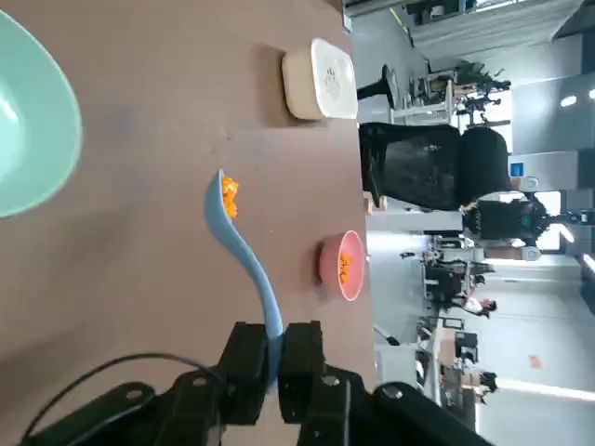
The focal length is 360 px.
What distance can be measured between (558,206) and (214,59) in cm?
728.6

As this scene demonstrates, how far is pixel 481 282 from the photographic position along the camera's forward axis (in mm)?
7256

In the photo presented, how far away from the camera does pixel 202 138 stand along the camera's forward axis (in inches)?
16.10

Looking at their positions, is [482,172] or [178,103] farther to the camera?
[482,172]

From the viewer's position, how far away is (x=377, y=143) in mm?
1748

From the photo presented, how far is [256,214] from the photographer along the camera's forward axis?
505 millimetres

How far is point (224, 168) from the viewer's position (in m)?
0.44

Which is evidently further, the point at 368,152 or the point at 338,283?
the point at 368,152

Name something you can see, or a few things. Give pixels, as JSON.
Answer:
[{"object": "blue spoon", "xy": [243, 250]}]

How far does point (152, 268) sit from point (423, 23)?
7343mm

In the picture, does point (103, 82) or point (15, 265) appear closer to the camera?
point (15, 265)

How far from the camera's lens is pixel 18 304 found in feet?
0.80

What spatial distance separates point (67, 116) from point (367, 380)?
94.9 cm

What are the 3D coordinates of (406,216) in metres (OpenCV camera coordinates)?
(0.761, -0.071, 2.576)

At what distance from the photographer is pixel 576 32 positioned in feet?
20.06

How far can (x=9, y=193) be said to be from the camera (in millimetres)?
217

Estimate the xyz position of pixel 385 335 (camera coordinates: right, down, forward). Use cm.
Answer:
(65.9, 84.7, 278.4)

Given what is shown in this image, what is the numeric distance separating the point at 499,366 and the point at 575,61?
17.728 feet
